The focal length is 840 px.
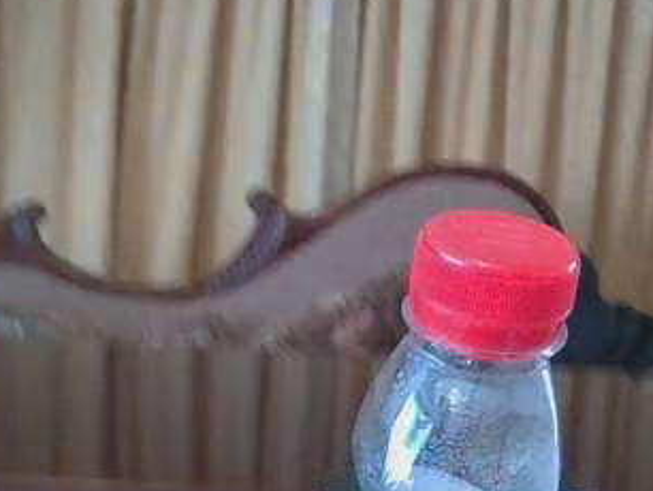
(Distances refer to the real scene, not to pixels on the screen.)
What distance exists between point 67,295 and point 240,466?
5.309 feet

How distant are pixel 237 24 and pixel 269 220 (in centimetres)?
80.4

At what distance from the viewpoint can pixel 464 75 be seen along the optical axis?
2680mm

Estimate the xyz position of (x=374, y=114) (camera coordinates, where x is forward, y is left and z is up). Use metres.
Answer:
(2.681, -0.157, 0.414)

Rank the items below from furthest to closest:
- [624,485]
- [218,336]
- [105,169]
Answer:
[105,169] → [218,336] → [624,485]

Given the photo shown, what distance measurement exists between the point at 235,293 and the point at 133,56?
0.926m

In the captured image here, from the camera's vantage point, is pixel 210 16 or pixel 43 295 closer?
pixel 43 295

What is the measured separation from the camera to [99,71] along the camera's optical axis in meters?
2.599

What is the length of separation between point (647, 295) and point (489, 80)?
0.891 m

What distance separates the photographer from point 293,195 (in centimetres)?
264.4

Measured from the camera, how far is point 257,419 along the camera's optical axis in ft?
2.266

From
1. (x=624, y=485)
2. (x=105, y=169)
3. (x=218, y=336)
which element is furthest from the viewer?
(x=105, y=169)

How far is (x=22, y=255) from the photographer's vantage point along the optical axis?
6.963 ft

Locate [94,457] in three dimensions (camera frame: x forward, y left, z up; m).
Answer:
(0.582, 0.158, -0.147)

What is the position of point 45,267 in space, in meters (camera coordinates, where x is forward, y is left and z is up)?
(2.134, 0.689, -0.059)

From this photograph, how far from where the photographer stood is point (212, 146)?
2673 millimetres

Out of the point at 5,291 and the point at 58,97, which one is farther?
the point at 58,97

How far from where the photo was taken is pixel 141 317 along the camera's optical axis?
6.799 ft

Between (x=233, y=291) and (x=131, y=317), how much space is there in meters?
0.254

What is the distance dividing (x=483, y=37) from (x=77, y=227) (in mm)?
1398

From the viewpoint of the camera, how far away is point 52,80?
265.3cm

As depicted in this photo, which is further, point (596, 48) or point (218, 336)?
point (596, 48)

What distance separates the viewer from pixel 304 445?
2.070ft
